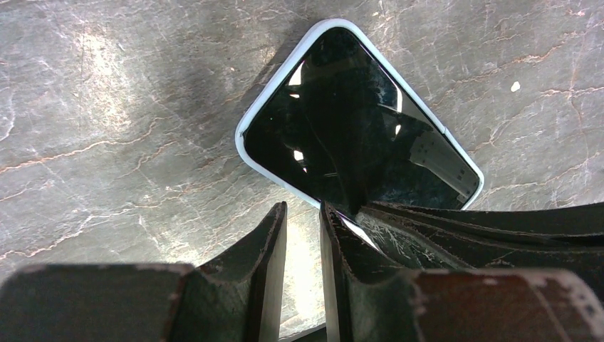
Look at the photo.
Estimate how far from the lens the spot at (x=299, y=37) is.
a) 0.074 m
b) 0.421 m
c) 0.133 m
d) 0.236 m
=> c)
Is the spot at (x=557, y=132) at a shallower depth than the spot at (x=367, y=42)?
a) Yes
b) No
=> b)
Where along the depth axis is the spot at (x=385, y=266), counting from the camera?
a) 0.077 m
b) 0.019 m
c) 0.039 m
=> a)
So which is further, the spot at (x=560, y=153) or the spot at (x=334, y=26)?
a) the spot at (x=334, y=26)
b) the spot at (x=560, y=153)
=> b)
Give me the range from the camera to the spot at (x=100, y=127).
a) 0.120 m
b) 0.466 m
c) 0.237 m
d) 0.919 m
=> a)
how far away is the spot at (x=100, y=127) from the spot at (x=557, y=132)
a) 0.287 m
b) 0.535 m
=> a)
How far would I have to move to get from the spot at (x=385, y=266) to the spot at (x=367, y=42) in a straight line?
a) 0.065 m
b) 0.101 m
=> b)
